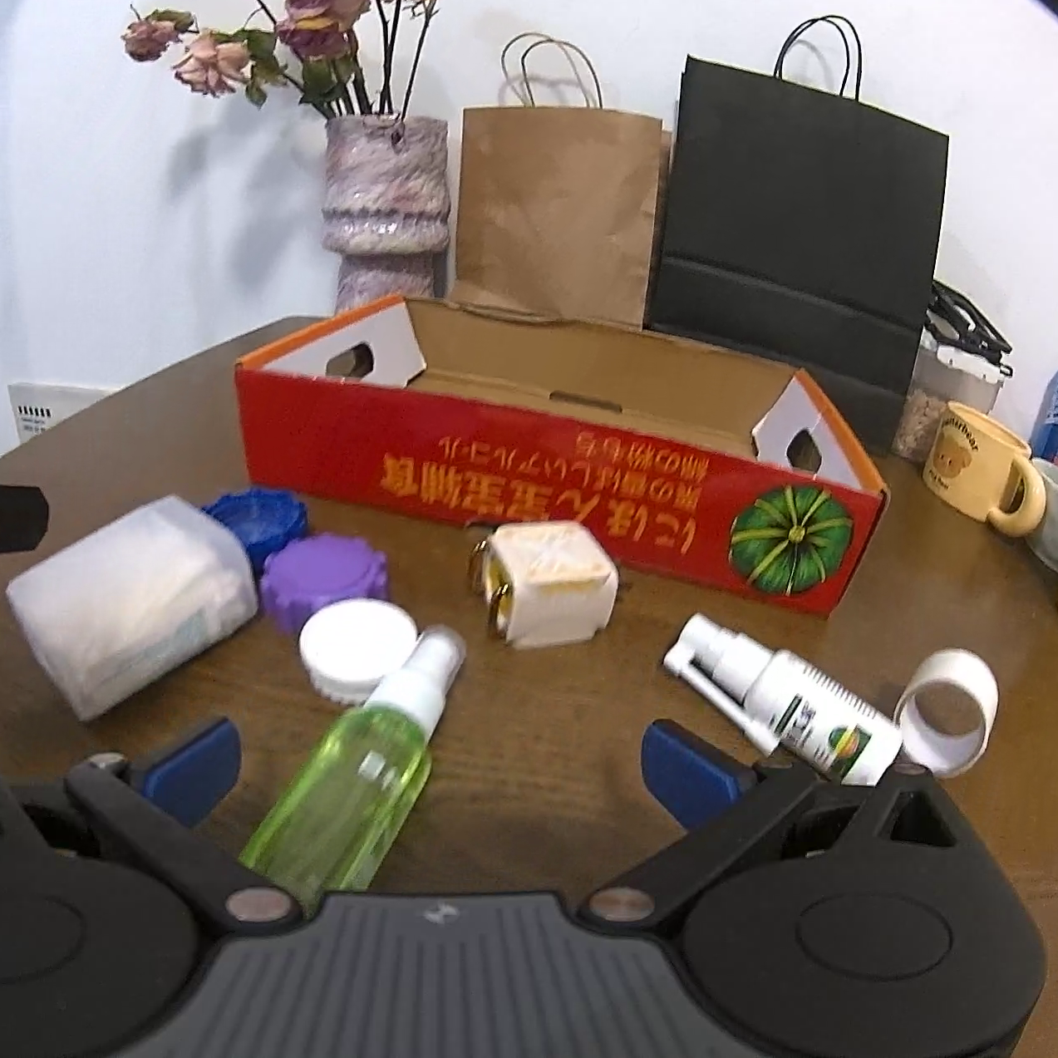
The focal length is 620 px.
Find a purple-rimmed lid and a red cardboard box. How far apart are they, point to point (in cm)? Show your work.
Purple-rimmed lid: pixel (318, 572), depth ≈ 24.8 cm
Red cardboard box: pixel (711, 467), depth ≈ 24.8 cm
Difference in the image plane ≈ 17.3 cm
Depth difference = 24.8 − 24.8 = 0.0 cm
Total distance = √(difference in the image plane² + depth difference²) = √(17.3² + 0.0²) = 17.3 cm
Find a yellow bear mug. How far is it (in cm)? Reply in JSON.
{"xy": [970, 478], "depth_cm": 37.9}
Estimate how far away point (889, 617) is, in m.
0.273
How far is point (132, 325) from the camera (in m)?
0.848
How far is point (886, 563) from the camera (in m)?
0.317
